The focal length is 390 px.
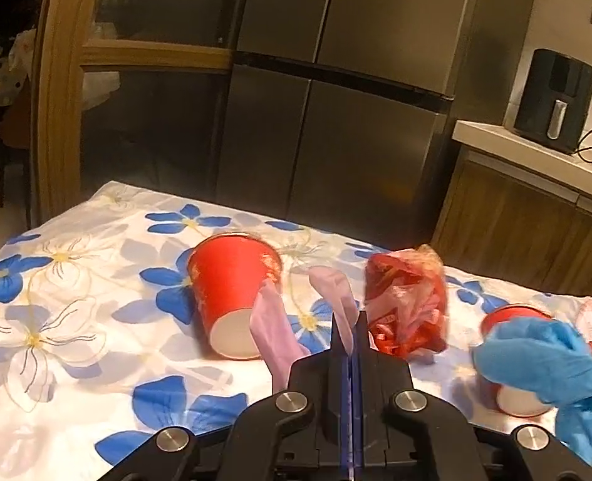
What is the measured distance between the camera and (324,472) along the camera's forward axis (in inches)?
2.72

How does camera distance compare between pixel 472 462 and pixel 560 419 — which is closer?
pixel 472 462

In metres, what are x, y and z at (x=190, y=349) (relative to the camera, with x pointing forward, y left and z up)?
(0.264, 0.077, -0.077)

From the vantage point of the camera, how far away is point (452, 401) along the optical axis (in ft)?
0.831

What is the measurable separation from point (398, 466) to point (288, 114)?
3.382ft

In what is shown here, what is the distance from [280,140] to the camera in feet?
3.484

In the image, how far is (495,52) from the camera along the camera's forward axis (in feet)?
2.907

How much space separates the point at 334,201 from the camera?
0.990m

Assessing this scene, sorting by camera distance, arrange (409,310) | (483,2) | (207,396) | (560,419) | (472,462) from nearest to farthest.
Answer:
(472,462) → (560,419) → (207,396) → (409,310) → (483,2)

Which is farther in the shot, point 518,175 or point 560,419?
point 518,175

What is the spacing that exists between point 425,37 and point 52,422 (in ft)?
2.876

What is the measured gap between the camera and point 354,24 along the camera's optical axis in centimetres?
81.8

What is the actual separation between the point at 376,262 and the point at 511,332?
11.3cm

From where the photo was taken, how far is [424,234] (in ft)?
3.134

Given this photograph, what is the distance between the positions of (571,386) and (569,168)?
0.750 meters

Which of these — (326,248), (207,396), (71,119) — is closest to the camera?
(207,396)

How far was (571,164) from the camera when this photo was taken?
0.681 meters

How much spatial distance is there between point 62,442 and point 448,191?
93.5 centimetres

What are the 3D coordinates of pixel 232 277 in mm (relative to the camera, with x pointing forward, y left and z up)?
(269, 45, -26)

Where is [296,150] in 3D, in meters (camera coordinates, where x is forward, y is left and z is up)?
(1.030, 0.001, 0.242)

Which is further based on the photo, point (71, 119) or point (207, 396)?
point (71, 119)

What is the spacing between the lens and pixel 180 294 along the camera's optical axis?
12.59 inches

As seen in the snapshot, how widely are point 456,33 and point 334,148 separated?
41.2 cm
